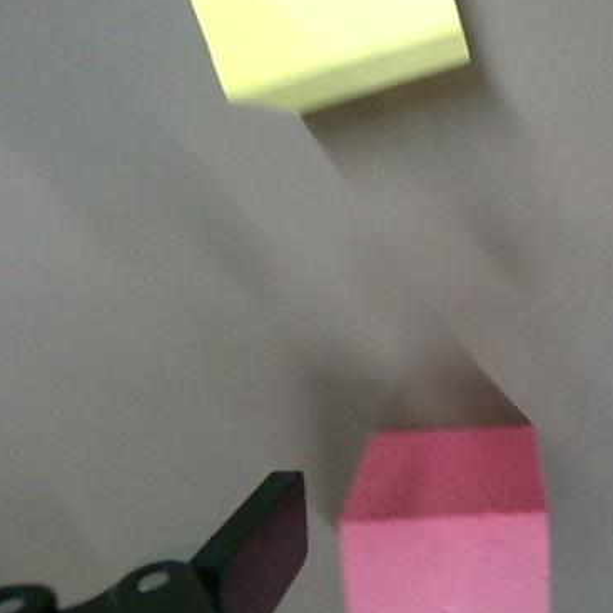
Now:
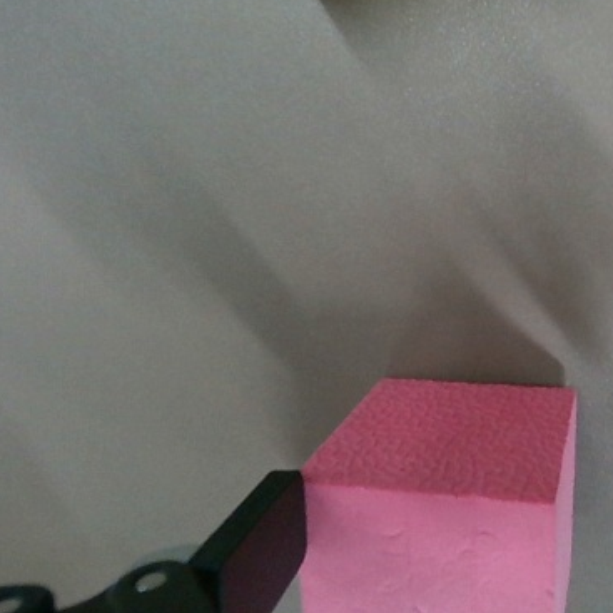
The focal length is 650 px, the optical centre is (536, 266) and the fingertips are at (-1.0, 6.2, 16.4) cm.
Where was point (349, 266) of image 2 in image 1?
[342, 342]
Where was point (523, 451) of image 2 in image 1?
[511, 477]
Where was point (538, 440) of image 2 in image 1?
[519, 467]
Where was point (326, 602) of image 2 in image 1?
out of view
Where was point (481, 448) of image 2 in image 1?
[478, 478]
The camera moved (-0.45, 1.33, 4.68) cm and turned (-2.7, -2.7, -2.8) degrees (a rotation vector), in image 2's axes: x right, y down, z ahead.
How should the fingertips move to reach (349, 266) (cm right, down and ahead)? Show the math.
Match in image 1: (342, 342)
Lens distortion: small
Without the rotation = (342, 342) rotated by (2.7, 2.7, 2.8) degrees = (373, 302)
Shift in y = 302 − 266 = 36 px
Pixels from centre = 302 − 266 = 36 px
Depth = (focal length × move down − pixels from centre × move ahead) ÷ shift = (650 × 1.33 − 36 × 4.68) ÷ 36 = (864.5 − 168.48) ÷ 36 = 696.02 ÷ 36 = 19.3 cm
Right of the camera = (x − centre x) × depth ÷ focal length = (349 − 536) × 19.3 ÷ 650 = -5.6 cm
Down from the camera = (y − centre y) × depth ÷ focal length = (266 − 266) × 19.3 ÷ 650 = 0.0 cm
Offset = (right, down, depth) − fingertips = (-5.6, 0.0, 19.3) − (-1.0, 6.2, 16.4) = (-4.6, -6.2, 2.9) cm
Between the fingers? no
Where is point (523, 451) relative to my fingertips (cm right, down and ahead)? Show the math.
Match in image 1: (511, 477)
Lens distortion: small
Without the rotation = (511, 477) rotated by (2.7, 2.7, 2.8) degrees = (532, 443)
Shift in x = 532 − 523 = 9 px, too small to triangulate
Depth by eye ≈ 16.0 cm
Right of the camera = (x − centre x) × depth ÷ focal length = (523 − 536) × 16.0 ÷ 650 = -0.3 cm
Down from the camera = (y − centre y) × depth ÷ focal length = (451 − 266) × 16.0 ÷ 650 = 4.6 cm
Offset = (right, down, depth) − fingertips = (-0.3, 4.6, 16.0) − (-1.0, 6.2, 16.4) = (0.7, -1.6, -0.4) cm
Between the fingers? maybe
